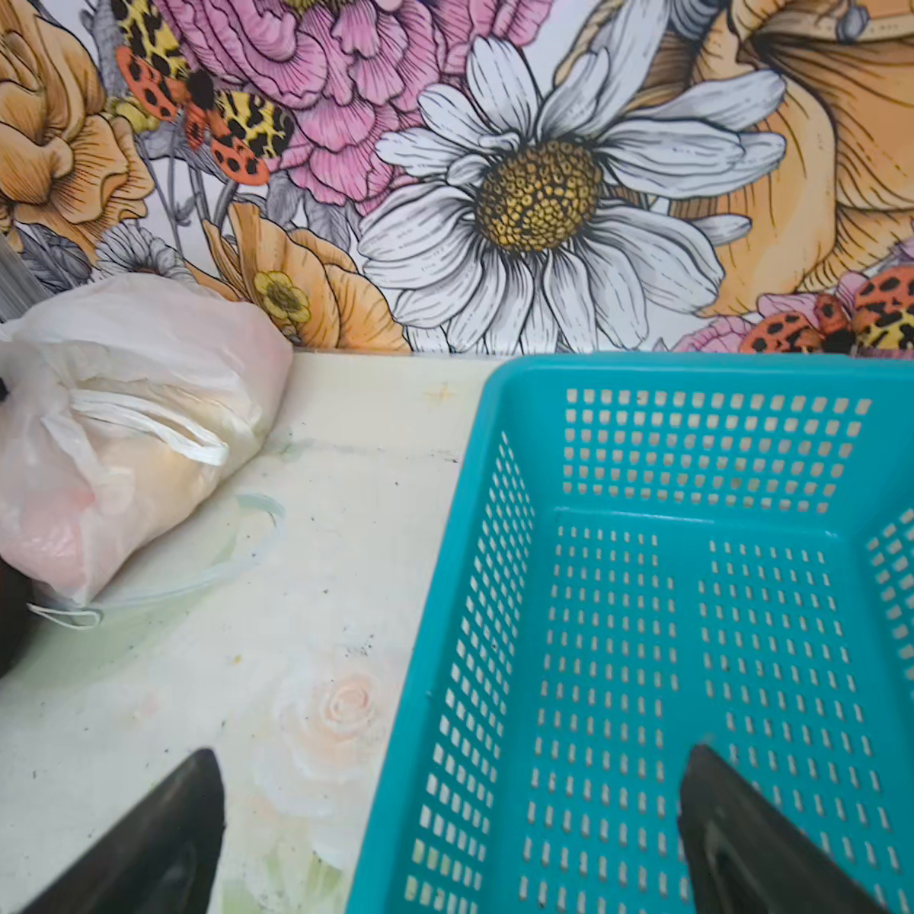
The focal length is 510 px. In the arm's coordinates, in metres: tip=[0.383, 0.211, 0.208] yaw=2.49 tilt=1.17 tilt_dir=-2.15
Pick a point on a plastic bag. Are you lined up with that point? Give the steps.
Plastic bag: pixel (115, 443)
Going straight down, the gripper lands at: (519, 878)
Offset right in the picture ~ -0.263 m
Offset up in the picture ~ 0.227 m
Picture right, in the arm's axes = (cos(yaw), sin(yaw)) = (cos(2.49), sin(2.49)) = (-0.795, 0.606)
Picture up, in the arm's axes = (-sin(yaw), cos(yaw)) = (-0.606, -0.795)
Move = offset right * picture right + offset up * picture up = -0.263 * (-0.795, 0.606) + 0.227 * (-0.606, -0.795) = (0.072, -0.340) m
Goal = tip + move = (0.383, 0.211) + (0.072, -0.340) = (0.455, -0.129) m
Length of the move = sqrt(0.072**2 + (-0.340)**2) = 0.348 m
Lined up (within 0.02 m)? 0.348 >= 0.02, so no
